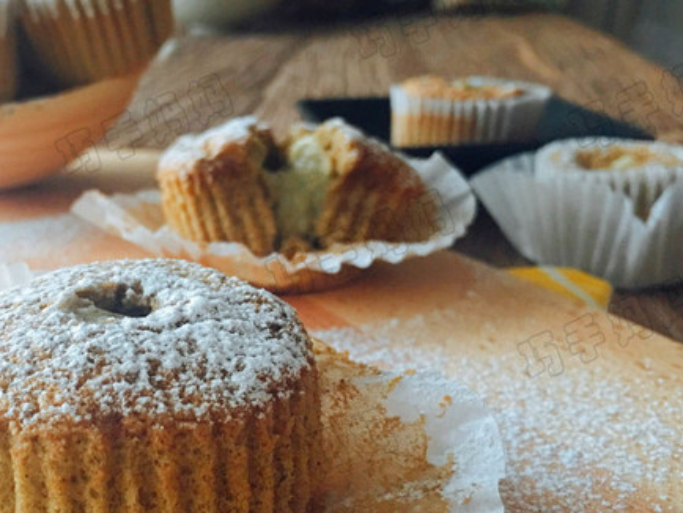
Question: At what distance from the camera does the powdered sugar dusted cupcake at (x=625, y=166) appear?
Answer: approx. 45.1 centimetres

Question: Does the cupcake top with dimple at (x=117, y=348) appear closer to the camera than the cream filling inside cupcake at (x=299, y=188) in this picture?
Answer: yes

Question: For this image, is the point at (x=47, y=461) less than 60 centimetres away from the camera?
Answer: yes

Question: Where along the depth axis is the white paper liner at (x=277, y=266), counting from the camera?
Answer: approx. 39.5 centimetres

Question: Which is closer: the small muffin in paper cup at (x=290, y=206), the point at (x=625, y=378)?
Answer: the point at (x=625, y=378)

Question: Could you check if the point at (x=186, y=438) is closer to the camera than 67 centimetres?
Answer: yes

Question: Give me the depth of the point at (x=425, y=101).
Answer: approx. 53.4 centimetres

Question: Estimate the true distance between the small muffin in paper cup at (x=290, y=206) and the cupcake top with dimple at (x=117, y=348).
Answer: approx. 14.0 centimetres

